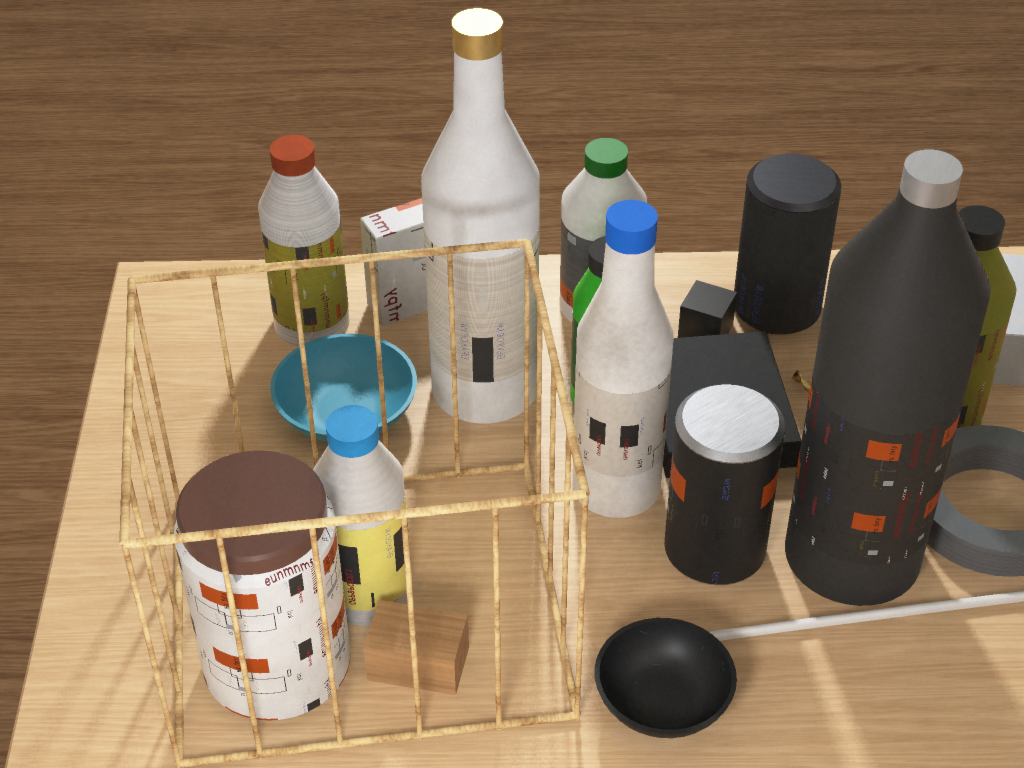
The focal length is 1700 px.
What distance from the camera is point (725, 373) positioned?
3.897 ft

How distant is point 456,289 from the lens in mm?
1108

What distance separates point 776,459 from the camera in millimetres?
1019

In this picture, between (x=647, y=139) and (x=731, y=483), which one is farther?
(x=647, y=139)

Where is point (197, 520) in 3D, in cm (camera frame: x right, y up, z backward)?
(-17.2, -7.5, -92.8)

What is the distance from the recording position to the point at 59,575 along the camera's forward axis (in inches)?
43.02

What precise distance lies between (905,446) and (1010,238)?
166.5 cm

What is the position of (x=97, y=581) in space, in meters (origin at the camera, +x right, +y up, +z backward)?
(-0.266, -0.127, -1.089)

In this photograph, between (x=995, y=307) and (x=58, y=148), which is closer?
(x=995, y=307)

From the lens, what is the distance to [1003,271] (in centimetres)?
108.8

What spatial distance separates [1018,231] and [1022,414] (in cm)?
143.1

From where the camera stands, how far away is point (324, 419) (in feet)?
3.895

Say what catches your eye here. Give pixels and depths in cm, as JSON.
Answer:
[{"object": "can", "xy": [786, 242], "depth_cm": 118.9}, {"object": "block", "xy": [432, 642], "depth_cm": 101.1}]

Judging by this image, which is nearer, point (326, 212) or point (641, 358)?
point (641, 358)

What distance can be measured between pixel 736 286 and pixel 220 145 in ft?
5.298

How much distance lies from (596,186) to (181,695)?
44.6 cm

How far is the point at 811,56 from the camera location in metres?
2.884

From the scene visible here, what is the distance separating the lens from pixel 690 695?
3.343ft
